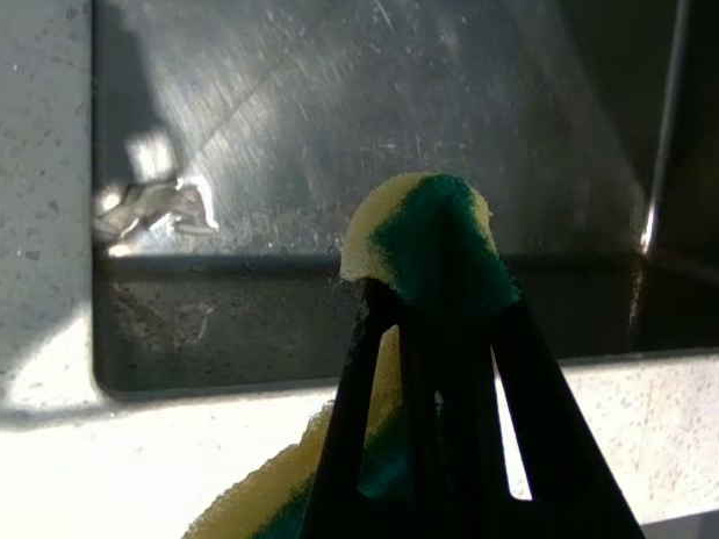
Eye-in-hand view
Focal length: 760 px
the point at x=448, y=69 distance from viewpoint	56.0 cm
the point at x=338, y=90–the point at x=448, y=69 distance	9.0 cm
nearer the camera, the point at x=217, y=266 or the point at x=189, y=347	The point at x=189, y=347
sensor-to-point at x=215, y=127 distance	49.7 cm
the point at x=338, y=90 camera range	52.8 cm
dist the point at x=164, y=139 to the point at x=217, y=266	8.8 cm
